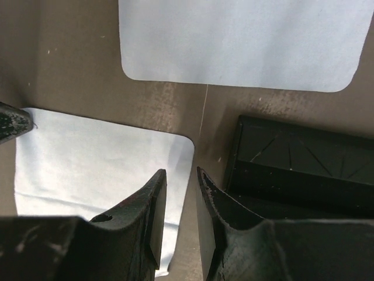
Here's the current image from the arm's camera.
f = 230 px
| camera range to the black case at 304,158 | 4.8 in |
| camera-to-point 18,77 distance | 6.1 in |
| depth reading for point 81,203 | 7.3 in |
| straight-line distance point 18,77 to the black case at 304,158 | 7.5 in |
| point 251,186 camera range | 6.3 in |
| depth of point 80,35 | 5.6 in |
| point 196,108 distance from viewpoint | 5.9 in |
